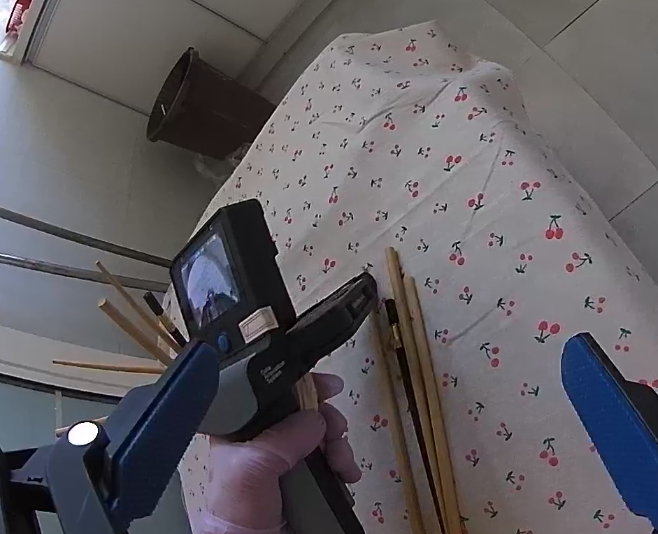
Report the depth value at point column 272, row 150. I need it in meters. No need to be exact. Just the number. 0.54
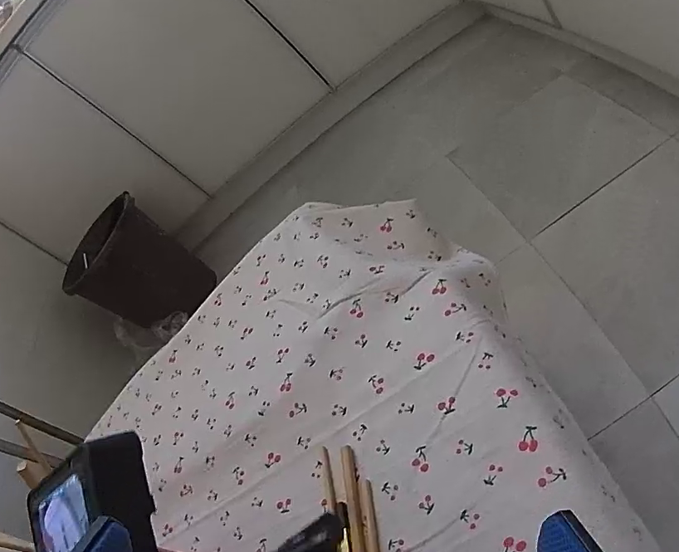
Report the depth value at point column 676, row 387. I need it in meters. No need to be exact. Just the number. 0.47
